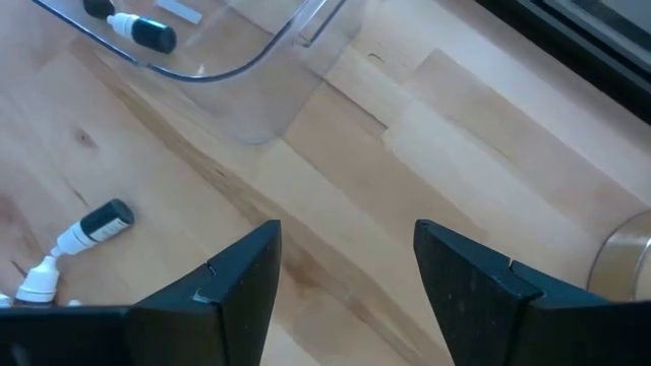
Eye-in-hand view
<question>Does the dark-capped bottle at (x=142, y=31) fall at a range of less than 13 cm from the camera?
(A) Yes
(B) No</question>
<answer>B</answer>
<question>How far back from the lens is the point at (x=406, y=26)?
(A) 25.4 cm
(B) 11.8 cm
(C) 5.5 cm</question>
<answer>A</answer>
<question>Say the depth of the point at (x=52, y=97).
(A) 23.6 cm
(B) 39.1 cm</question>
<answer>A</answer>
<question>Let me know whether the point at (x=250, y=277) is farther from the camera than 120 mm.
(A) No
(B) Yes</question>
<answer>A</answer>
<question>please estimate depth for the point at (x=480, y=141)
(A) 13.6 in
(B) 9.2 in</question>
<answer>B</answer>
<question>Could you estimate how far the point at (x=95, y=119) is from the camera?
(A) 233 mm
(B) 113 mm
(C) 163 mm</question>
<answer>A</answer>
